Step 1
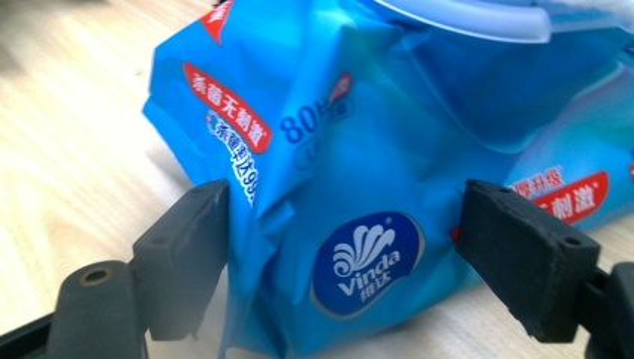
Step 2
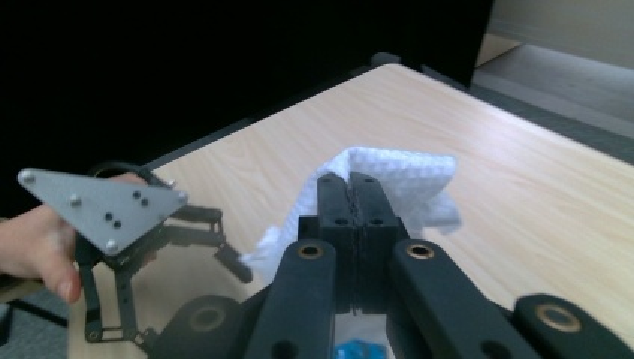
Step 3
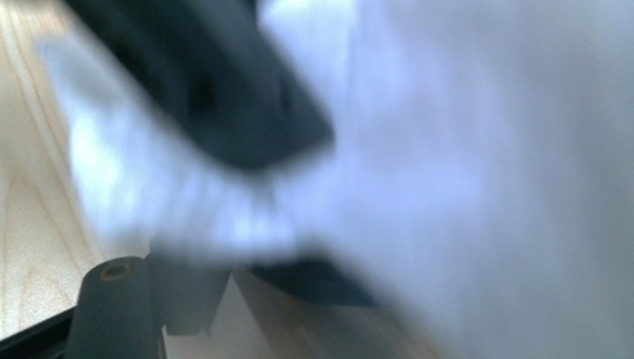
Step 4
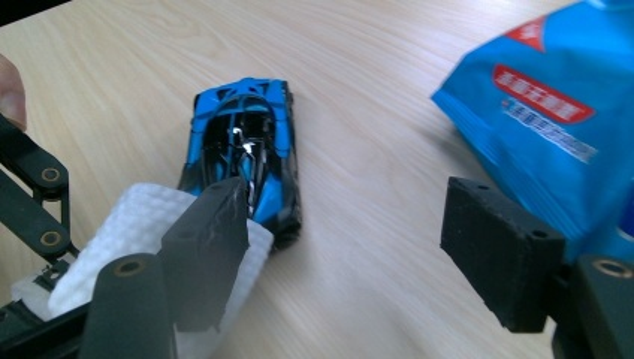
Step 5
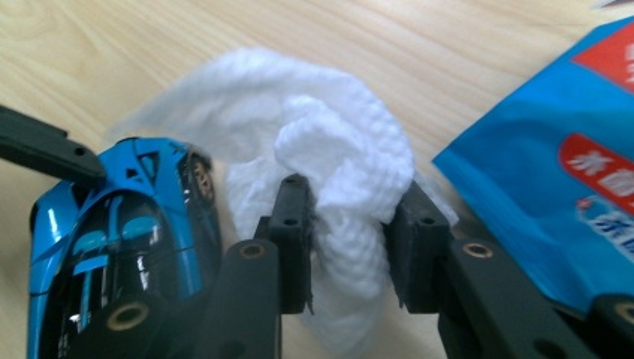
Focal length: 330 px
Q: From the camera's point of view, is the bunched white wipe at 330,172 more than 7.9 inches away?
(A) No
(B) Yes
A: A
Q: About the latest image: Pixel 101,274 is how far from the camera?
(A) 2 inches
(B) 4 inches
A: B
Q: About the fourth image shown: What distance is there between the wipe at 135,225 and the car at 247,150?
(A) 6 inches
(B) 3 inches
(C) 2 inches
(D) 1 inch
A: B
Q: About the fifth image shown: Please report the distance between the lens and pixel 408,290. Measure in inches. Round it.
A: 3 inches
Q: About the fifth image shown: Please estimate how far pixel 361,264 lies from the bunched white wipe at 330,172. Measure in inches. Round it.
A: 1 inch
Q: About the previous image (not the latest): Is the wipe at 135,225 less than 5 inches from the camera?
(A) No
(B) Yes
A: B
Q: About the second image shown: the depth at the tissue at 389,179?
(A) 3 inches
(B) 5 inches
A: B
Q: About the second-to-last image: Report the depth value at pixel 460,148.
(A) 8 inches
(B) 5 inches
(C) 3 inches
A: A
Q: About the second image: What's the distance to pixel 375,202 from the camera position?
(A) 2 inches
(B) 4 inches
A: B
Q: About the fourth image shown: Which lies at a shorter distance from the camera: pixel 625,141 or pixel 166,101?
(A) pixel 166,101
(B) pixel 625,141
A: B
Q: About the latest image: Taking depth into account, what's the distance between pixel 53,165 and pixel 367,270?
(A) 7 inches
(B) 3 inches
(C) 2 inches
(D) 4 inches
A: D
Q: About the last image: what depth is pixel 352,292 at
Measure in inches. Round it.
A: 4 inches
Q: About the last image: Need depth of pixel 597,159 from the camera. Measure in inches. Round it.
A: 3 inches
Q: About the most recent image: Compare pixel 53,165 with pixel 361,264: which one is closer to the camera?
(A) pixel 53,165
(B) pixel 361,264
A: B
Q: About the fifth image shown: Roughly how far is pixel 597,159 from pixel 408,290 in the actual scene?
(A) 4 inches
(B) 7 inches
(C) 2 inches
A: C
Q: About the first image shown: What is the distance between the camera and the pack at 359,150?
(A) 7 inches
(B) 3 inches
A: B
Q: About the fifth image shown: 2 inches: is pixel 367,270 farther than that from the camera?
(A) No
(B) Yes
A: B
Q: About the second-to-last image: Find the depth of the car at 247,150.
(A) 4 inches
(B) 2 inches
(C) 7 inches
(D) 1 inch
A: C
